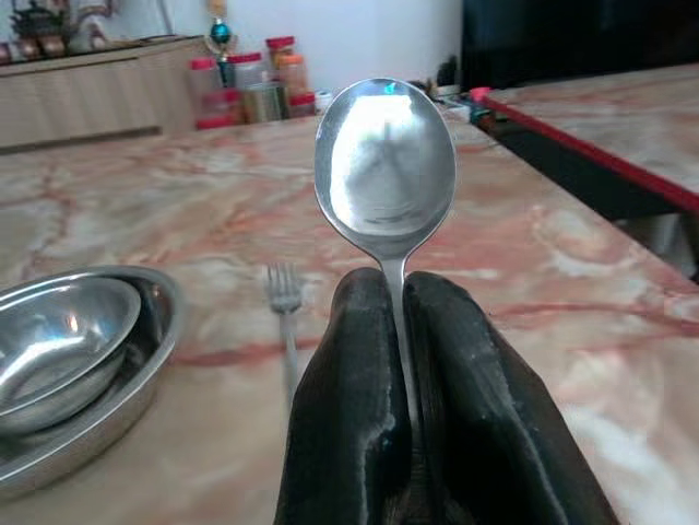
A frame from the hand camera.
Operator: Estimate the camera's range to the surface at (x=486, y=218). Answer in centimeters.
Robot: The camera sees the surface at (x=486, y=218) at a depth of 39.1 centimeters.
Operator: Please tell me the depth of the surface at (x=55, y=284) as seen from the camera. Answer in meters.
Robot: In camera coordinates, the surface at (x=55, y=284) has a depth of 0.242 meters.
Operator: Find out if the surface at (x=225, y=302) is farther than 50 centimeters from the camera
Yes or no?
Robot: no
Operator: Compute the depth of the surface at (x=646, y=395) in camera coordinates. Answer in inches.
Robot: The range from the camera to the surface at (x=646, y=395) is 8.0 inches.
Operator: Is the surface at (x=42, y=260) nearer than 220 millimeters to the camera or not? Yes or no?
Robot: no
